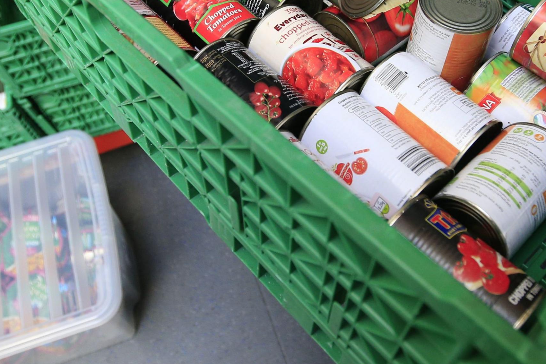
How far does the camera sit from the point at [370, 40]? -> That's 25.0 inches.
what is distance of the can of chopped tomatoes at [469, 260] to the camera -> I'd estimate 18.5 inches.
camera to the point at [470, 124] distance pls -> Estimated at 21.3 inches.
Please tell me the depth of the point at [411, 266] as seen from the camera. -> Somewhere near 14.0 inches.
